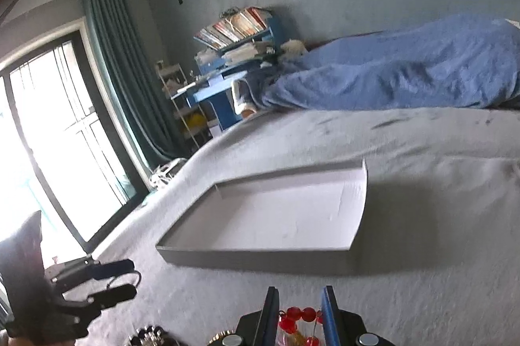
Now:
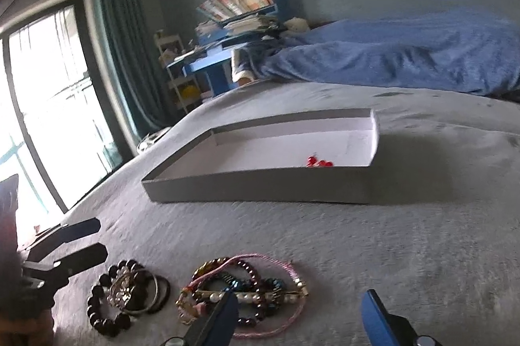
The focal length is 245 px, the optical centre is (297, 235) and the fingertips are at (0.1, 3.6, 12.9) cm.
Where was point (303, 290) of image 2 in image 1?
out of view
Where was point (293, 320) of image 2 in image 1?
out of view
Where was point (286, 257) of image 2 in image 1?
[282, 331]
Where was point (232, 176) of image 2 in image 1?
[234, 254]
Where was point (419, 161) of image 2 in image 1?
[408, 216]
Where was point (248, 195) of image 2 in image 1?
[250, 267]
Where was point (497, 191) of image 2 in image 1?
[483, 245]
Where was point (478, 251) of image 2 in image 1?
[447, 321]
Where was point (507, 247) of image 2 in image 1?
[479, 313]
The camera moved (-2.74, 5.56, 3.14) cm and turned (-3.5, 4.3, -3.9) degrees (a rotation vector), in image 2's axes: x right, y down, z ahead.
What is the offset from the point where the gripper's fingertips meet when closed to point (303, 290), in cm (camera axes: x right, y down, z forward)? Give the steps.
In image 1: out of view, so can't triangulate
Depth by eye ~ 15.2 cm
Right of the camera = (x - centre x) * depth / focal length = (303 - 297) * 15.2 / 245 = 0.4 cm
Down from the camera = (y - centre y) * depth / focal length = (290 - 235) * 15.2 / 245 = 3.4 cm
From the fingertips = (right, down, depth) - fingertips = (0.4, 3.4, 15.2) - (0.1, 3.6, 12.9) = (0.3, -0.2, 2.3) cm
Between the fingers? no
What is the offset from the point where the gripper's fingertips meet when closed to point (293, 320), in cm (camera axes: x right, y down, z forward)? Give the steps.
In image 1: out of view, so can't triangulate
Depth by eye ~ 14.0 cm
Right of the camera ~ -0.3 cm
Down from the camera ~ 5.1 cm
From the fingertips = (right, down, depth) - fingertips = (-0.3, 5.1, 14.0) - (0.1, 3.6, 12.9) = (-0.4, 1.5, 1.1) cm
Between the fingers? maybe
